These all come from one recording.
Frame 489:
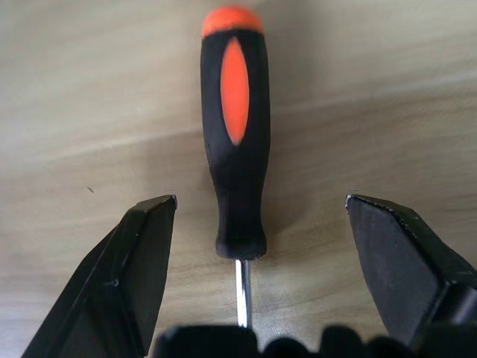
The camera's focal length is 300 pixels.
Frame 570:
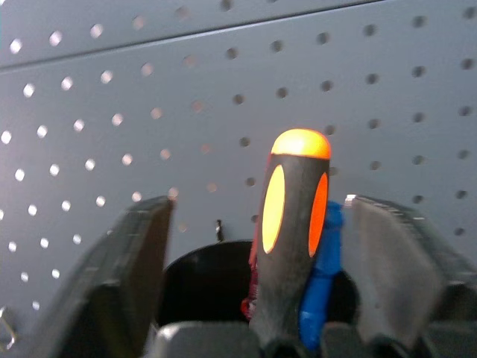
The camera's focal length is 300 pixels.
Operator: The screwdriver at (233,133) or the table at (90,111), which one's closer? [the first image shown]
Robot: the screwdriver
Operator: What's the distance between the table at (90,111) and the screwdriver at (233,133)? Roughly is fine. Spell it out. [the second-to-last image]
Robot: eight centimetres
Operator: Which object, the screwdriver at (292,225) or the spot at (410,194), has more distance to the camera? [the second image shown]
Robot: the spot at (410,194)
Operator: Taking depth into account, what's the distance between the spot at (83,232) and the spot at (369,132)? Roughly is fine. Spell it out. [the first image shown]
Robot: fourteen centimetres
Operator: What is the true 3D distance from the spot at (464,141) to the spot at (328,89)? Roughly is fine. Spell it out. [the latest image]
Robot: nine centimetres
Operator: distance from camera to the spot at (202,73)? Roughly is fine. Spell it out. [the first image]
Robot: eleven centimetres
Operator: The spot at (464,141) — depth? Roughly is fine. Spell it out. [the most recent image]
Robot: eighteen centimetres
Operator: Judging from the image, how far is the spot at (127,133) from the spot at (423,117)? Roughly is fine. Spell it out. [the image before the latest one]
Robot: thirteen centimetres
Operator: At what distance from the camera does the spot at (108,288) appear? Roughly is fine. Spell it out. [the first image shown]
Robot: six centimetres
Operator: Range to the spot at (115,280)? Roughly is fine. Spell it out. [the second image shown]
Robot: six centimetres
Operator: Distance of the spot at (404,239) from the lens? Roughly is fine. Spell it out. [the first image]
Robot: seven centimetres
